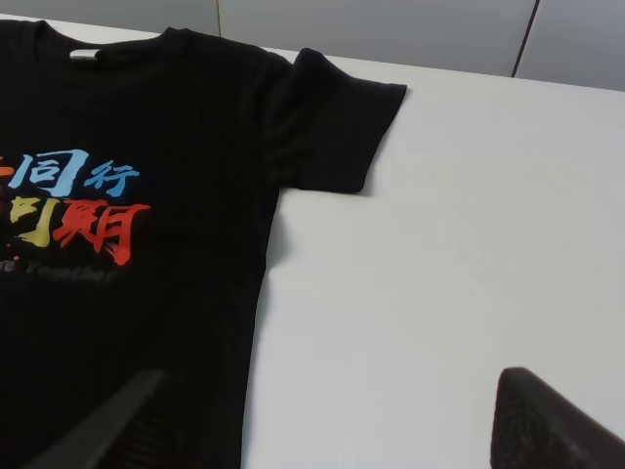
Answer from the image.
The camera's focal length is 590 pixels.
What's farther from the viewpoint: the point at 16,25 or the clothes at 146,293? The point at 16,25
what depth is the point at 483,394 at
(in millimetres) 400 mm
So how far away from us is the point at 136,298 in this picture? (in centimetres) 43.1 cm
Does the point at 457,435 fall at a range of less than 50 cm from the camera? Yep
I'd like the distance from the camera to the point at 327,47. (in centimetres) 76.5 cm
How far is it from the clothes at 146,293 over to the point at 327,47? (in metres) 0.460 m
